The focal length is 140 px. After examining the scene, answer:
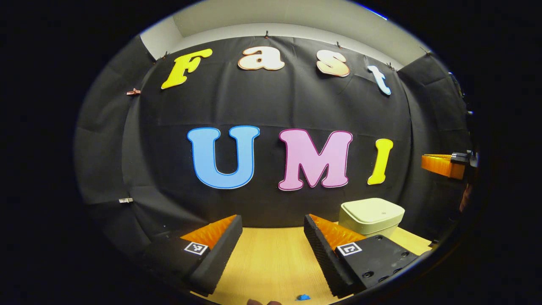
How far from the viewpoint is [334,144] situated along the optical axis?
1.924 feet

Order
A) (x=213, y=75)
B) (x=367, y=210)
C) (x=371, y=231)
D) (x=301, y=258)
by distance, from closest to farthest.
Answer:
(x=371, y=231) → (x=367, y=210) → (x=301, y=258) → (x=213, y=75)

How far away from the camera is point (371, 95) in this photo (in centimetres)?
57.7

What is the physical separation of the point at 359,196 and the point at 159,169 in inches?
43.39

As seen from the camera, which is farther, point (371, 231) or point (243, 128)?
point (243, 128)

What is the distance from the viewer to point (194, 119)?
20.61 inches

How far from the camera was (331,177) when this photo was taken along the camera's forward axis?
0.597 metres

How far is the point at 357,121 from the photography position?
58.8 cm

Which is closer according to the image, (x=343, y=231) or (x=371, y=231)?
(x=343, y=231)

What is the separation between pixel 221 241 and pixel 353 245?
0.098 m

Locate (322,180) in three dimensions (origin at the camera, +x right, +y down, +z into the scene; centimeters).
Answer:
(23.9, 12.6, 59.9)

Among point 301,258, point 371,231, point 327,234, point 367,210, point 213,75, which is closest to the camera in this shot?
point 327,234

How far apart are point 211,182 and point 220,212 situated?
0.720ft

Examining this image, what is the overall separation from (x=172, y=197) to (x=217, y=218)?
286mm

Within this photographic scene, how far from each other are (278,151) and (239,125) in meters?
0.207

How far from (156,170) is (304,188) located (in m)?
0.777

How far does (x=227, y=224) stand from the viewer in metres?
0.118

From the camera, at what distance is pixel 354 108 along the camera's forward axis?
58.5 cm

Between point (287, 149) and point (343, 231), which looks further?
point (287, 149)

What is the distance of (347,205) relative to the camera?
42.4cm

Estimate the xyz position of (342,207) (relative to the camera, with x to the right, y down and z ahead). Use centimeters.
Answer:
(26.8, 21.9, 42.9)

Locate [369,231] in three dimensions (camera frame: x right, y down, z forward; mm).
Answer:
(281, 246, 254)

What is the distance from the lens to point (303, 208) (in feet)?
2.086
